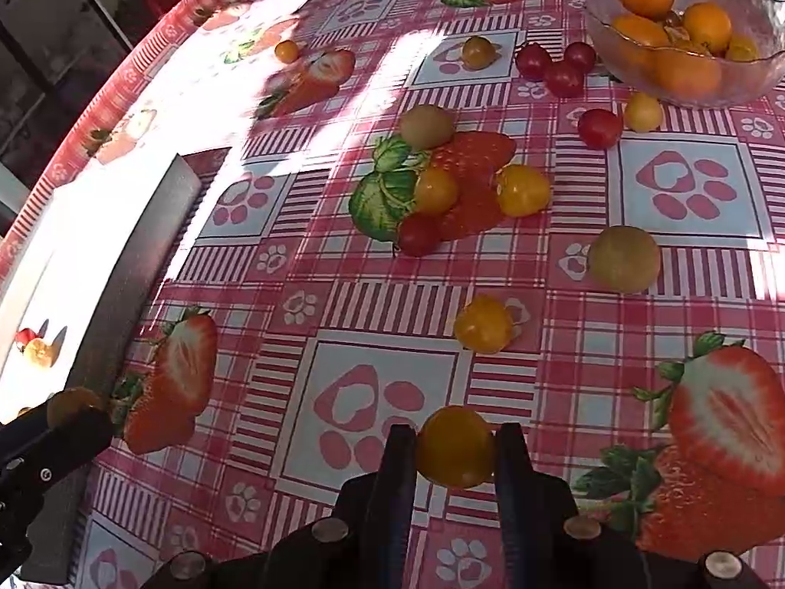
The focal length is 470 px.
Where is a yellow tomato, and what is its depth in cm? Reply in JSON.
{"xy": [454, 446], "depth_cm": 11.0}
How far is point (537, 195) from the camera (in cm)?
19.2
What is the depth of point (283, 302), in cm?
21.9
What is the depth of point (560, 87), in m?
0.231
